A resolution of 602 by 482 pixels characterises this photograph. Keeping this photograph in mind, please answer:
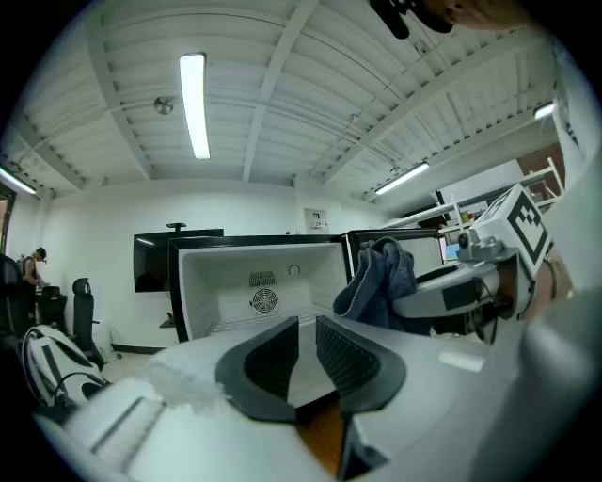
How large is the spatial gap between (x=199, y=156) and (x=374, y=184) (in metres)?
3.456

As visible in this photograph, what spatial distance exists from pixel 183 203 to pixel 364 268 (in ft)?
8.853

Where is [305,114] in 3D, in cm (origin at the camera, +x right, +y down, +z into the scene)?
(-0.8, -157.9, 135.8)

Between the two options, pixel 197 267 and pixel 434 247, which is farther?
pixel 434 247

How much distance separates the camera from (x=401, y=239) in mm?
382

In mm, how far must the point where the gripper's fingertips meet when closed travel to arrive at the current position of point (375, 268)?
66

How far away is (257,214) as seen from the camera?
231.0cm

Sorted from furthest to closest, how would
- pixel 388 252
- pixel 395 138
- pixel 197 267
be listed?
pixel 395 138, pixel 197 267, pixel 388 252

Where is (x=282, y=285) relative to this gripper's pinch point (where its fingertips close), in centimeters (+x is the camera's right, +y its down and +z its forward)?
(-9.2, 9.4, 38.8)

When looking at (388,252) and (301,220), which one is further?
(301,220)

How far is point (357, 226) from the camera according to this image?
3.171m

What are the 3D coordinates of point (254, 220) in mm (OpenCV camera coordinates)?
(-854, -402, 2263)

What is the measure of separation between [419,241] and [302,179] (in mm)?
2652

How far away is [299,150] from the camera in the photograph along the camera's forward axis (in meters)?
2.001

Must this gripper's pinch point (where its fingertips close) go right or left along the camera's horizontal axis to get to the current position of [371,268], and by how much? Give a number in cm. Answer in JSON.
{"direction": "right", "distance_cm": 5.1}

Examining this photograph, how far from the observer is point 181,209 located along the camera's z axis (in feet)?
5.821

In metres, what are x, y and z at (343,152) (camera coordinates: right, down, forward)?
(0.639, -1.571, 2.108)

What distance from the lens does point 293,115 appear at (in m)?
1.278

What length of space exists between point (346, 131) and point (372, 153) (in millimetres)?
709

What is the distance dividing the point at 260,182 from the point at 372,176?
2325 mm

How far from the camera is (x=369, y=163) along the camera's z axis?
7.597ft

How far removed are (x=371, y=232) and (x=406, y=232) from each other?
14.9 centimetres

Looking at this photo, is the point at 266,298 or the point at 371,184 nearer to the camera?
the point at 266,298

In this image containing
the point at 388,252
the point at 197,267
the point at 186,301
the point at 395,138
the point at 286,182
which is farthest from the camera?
the point at 286,182

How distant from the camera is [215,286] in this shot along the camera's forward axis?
401mm

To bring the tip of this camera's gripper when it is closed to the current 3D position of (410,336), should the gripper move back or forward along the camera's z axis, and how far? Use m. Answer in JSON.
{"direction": "back", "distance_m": 0.051}

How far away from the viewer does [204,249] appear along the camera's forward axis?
23.9 centimetres
